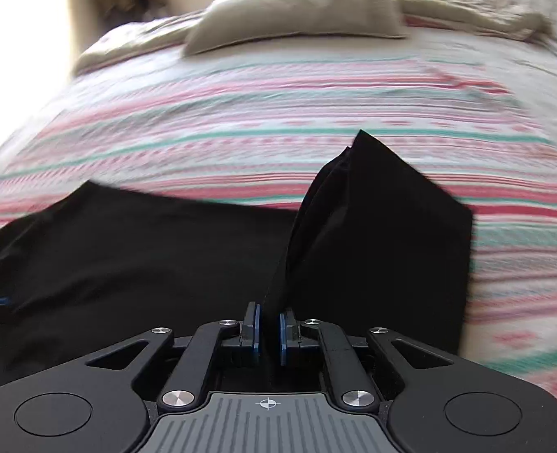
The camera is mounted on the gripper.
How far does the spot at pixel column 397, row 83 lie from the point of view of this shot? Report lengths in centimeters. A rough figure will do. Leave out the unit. 46
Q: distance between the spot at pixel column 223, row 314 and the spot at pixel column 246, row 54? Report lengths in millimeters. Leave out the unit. 689
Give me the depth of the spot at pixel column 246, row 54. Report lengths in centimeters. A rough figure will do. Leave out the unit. 69
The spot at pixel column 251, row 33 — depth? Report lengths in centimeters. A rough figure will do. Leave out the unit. 75
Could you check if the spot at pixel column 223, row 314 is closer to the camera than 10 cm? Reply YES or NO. NO
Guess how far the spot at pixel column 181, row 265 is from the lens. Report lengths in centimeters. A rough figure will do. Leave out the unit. 26
